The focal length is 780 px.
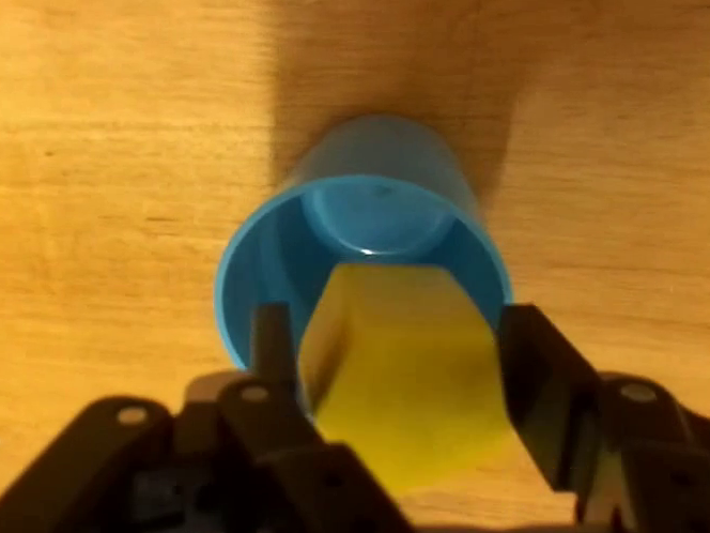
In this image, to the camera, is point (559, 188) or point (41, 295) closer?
point (559, 188)

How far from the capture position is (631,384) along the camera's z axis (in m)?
0.135

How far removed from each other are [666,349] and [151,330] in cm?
19.7

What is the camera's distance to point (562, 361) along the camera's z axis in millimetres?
146

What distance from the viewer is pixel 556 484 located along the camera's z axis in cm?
14.4

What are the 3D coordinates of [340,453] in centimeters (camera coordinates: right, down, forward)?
(-0.2, 2.4, 10.2)

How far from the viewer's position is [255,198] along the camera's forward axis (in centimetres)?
28.8

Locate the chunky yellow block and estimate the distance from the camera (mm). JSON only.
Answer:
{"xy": [411, 385], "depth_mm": 158}

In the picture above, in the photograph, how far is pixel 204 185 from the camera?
0.288 metres

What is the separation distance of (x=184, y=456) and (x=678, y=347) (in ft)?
0.756

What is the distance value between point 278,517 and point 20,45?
0.235m

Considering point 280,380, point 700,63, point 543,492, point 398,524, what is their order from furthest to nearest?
point 543,492 → point 700,63 → point 280,380 → point 398,524

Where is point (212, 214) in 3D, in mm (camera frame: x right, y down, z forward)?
(-54, -20, 293)

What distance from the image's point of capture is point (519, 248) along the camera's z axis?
285 mm

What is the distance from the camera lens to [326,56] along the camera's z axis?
0.262m

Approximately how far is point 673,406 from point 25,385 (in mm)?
293

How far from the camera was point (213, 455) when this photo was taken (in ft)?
0.378

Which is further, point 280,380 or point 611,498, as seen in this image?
point 280,380
